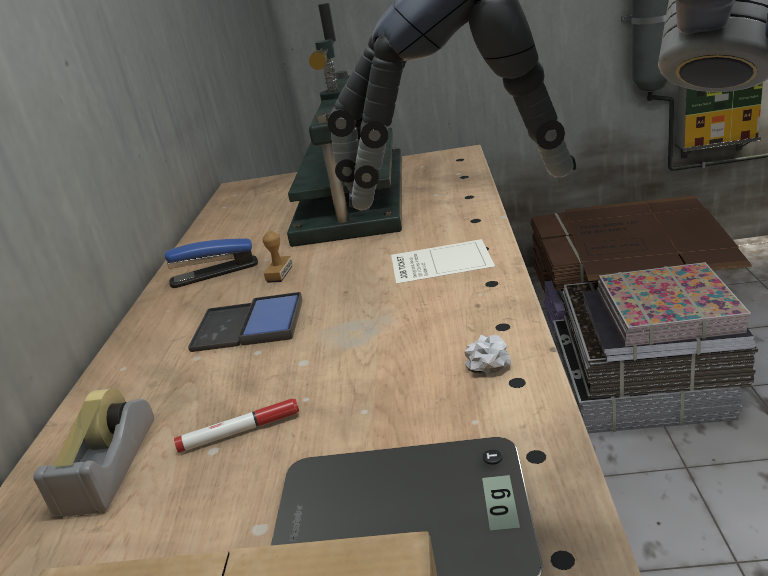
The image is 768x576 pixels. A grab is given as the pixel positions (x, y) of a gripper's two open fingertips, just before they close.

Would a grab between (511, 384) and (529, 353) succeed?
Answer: No

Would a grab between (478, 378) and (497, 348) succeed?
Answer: Yes

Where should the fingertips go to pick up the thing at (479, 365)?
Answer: [[460, 357], [515, 368]]

